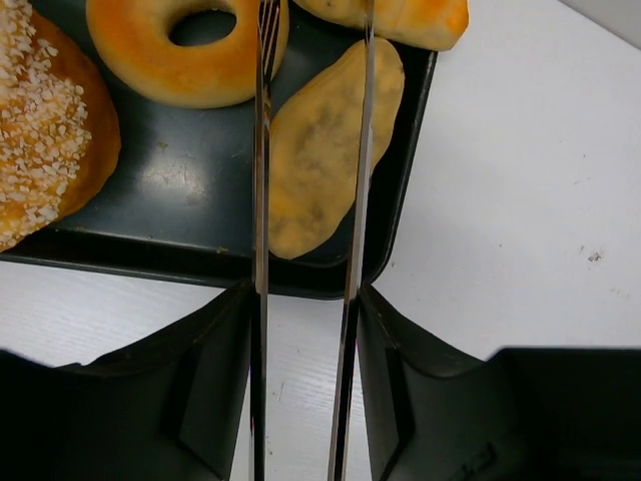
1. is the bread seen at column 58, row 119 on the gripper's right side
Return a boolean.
false
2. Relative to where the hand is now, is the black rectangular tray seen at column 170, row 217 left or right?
left
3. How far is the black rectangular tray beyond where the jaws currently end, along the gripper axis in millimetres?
approximately 82mm
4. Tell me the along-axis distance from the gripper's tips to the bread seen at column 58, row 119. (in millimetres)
approximately 50mm
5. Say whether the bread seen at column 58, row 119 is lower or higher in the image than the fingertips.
higher
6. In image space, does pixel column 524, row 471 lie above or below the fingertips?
below
